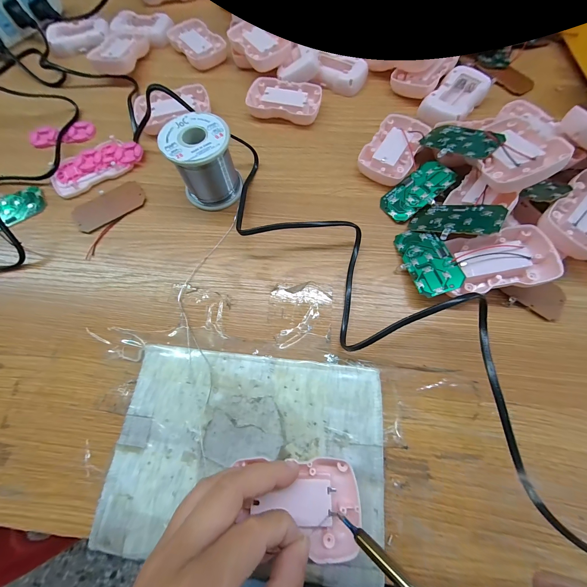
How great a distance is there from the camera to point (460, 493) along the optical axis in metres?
0.189

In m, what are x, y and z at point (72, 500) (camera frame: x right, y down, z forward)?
(-0.165, 0.155, 0.193)

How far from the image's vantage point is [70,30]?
0.386m

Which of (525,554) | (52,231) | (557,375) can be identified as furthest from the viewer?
(52,231)

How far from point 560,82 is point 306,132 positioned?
12.99 inches

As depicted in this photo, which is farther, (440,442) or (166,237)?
(166,237)

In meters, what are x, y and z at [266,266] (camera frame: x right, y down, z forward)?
(-0.026, -0.026, 0.255)

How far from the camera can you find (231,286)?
24.9 centimetres

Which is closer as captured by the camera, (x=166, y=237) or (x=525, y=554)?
(x=525, y=554)

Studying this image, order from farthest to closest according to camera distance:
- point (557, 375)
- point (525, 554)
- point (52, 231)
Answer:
point (52, 231) → point (557, 375) → point (525, 554)

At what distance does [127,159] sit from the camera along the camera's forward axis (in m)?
0.301

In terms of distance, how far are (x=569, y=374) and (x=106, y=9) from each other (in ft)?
2.424

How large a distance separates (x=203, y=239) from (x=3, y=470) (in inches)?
9.57

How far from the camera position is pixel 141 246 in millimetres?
270

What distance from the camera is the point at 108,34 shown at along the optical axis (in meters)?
0.376

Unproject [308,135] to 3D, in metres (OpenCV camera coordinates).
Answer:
(0.018, -0.194, 0.318)

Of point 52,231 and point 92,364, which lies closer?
point 92,364

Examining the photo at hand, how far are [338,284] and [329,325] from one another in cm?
4.1

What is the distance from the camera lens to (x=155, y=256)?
0.872 ft

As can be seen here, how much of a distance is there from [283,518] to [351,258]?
0.203 m

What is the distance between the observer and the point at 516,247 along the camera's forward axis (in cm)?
22.5

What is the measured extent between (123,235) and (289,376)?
228 mm

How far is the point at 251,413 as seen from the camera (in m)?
0.204
